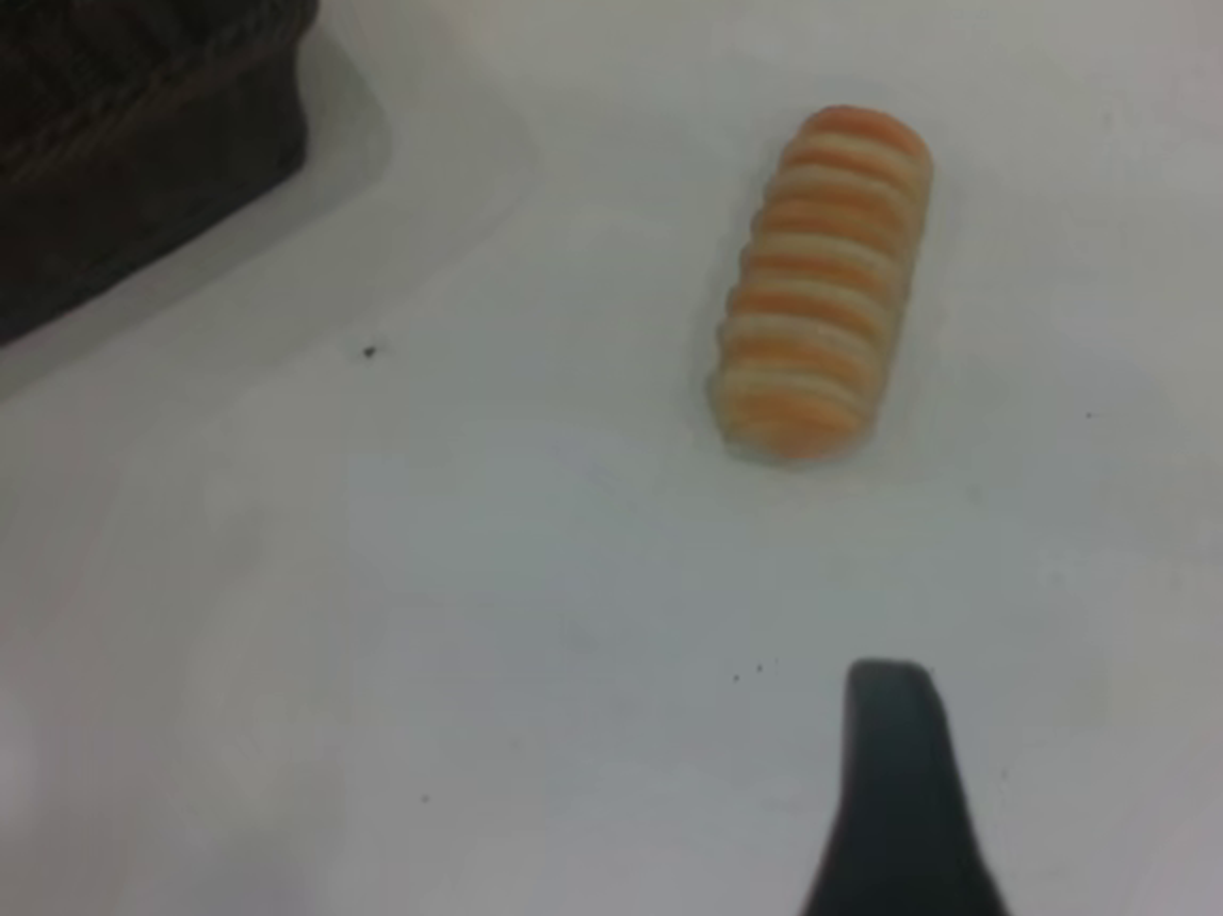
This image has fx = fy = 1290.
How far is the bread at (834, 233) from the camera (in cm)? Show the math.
Physical size ≈ 14.0 cm
Edge pixels: (777, 461), (865, 110)
Apparent size = √((865 − 777)² + (461 − 110)²) = 362 px
Distance from the camera = focal length × physical size ÷ apparent size = 1290 × 14.0 ÷ 362 = 49.9 cm
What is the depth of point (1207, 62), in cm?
54.8
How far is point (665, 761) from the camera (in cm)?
43.6
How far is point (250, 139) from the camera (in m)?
0.496
